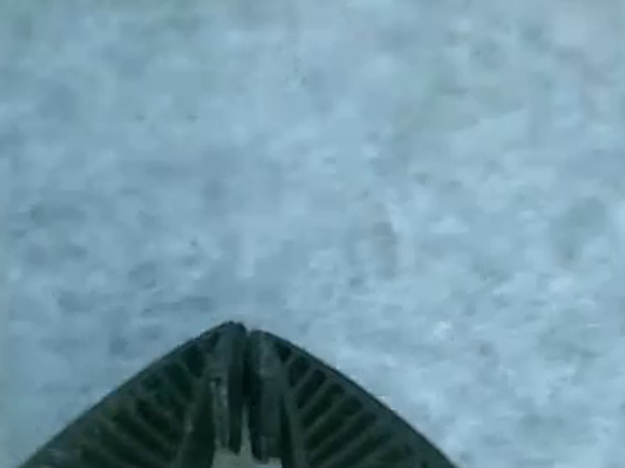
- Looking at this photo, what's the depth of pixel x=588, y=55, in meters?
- Estimated at 0.119 m.
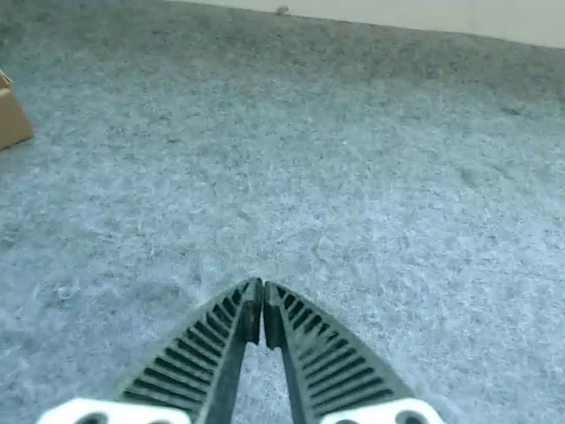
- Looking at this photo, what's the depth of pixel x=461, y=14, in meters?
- Estimated at 0.424 m.
